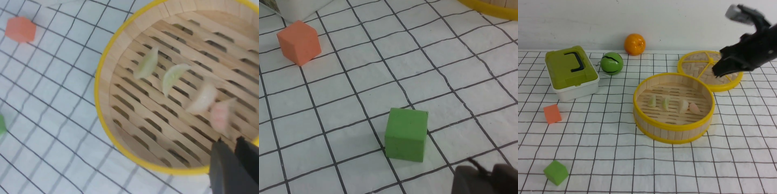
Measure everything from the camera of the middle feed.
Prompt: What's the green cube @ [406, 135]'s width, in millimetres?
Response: 36 millimetres

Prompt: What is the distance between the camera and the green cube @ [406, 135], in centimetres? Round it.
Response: 32 centimetres

